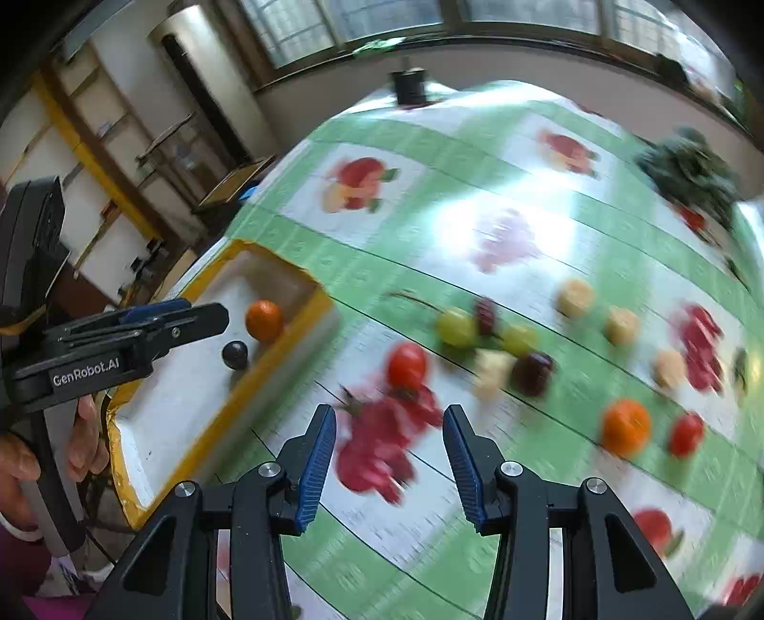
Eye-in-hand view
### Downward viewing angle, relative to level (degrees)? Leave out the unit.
52

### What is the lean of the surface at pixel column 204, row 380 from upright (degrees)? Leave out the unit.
89

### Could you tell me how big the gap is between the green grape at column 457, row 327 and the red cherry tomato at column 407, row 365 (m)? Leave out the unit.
0.016

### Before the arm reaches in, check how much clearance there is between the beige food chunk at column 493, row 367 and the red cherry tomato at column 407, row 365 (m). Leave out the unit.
0.033

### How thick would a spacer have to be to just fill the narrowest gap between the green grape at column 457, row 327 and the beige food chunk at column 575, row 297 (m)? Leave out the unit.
0.068

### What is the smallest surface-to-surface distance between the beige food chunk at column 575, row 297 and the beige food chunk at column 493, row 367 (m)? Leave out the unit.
0.064

